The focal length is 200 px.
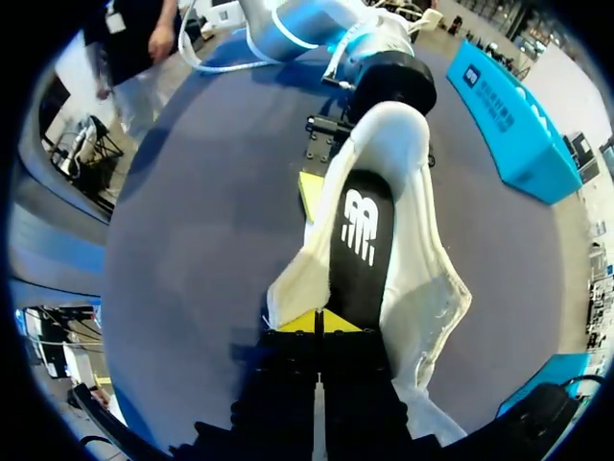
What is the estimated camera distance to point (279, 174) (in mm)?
210

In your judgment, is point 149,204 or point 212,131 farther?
point 212,131

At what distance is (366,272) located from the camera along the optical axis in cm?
15.3

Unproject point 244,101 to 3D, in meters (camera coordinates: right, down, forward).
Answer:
(-0.117, -0.206, 0.243)

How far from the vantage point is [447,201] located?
22.0cm

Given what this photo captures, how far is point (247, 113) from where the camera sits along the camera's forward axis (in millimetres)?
235

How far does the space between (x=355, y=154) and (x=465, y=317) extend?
22.3cm

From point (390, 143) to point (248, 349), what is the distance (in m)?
0.207

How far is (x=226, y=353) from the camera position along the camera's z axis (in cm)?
15.6

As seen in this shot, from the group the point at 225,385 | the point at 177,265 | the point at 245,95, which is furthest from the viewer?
the point at 245,95

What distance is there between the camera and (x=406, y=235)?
14.1 cm

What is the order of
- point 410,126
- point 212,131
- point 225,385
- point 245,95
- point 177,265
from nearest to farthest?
point 410,126
point 225,385
point 177,265
point 212,131
point 245,95

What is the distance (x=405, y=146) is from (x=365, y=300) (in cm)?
11.6

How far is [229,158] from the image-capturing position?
21.2 centimetres

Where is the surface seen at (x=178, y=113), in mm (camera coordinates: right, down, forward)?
(-243, -210, 234)

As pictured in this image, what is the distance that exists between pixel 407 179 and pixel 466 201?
0.166m

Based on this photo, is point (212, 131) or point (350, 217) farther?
point (212, 131)

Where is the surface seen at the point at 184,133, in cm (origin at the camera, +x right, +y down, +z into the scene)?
(-20.3, -15.4, 22.2)

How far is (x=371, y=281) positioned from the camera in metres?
0.152

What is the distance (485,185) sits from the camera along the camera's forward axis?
238 millimetres

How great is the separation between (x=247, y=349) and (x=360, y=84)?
10.07 inches

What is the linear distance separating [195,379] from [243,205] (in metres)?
0.200

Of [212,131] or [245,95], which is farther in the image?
[245,95]
